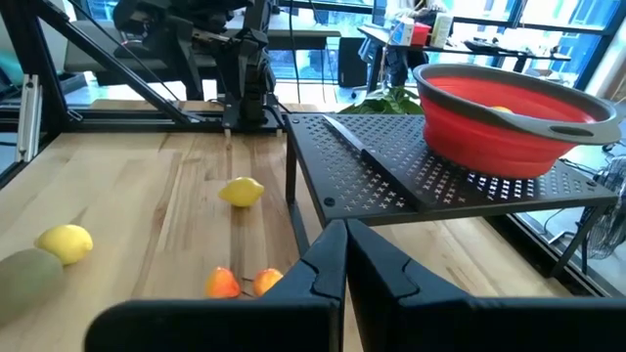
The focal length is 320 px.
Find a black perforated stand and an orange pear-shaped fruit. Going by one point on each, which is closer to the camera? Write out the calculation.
Black perforated stand: pixel (353, 195), depth: about 28.5 cm
Orange pear-shaped fruit: pixel (220, 285), depth: about 32.5 cm
Compare the depths: 28.5 < 32.5
Closer: black perforated stand
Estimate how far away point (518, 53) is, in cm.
249.6
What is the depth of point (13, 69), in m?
2.731
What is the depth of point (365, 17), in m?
3.340
